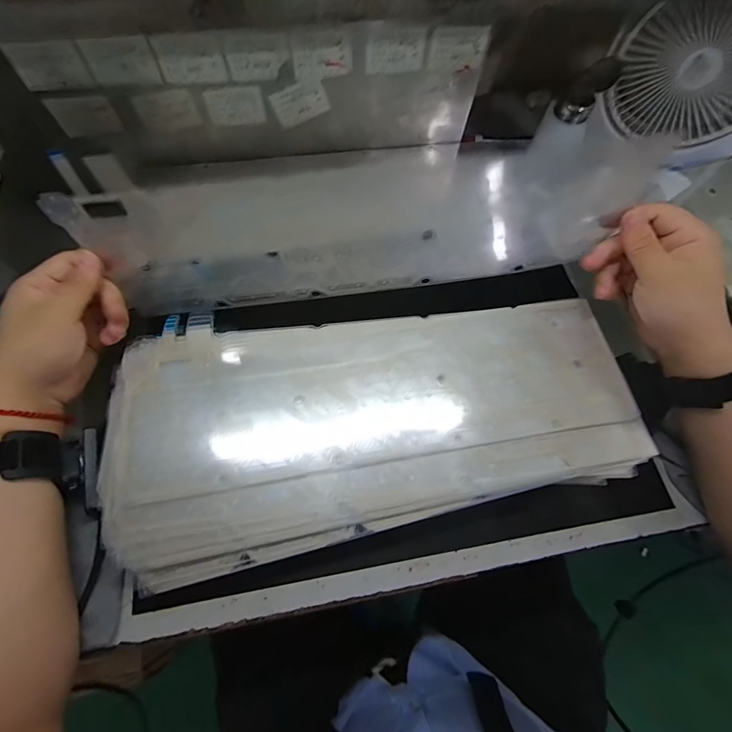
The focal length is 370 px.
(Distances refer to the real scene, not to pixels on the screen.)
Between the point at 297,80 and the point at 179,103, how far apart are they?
12.5 centimetres

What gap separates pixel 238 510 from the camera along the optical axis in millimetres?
286

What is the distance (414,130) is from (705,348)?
38.5 cm

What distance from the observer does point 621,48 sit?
0.43 meters

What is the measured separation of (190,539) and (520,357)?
1.022 ft

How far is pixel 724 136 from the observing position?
456 millimetres

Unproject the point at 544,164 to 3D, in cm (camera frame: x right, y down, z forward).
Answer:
(23.0, -26.0, 48.2)

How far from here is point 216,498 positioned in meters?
0.29

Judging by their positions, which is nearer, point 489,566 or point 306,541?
point 306,541

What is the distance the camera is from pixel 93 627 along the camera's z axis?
290mm

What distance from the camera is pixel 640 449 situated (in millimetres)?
318

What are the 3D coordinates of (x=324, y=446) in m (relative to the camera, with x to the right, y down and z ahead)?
(-0.034, 0.066, 0.307)

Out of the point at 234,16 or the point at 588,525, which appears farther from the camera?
the point at 588,525

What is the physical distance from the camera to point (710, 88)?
42.6cm

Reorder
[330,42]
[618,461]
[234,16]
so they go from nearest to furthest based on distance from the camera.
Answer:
[234,16], [618,461], [330,42]

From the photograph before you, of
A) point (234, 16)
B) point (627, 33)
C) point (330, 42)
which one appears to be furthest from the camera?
point (627, 33)

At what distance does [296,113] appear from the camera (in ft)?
1.36

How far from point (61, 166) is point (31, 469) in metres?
0.21

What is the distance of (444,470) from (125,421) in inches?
10.41

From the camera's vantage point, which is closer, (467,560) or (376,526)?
(376,526)

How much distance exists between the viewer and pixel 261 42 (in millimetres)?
355

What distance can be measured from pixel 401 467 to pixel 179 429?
0.601 ft

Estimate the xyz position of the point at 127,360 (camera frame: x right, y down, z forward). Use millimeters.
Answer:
(-212, -5, 333)
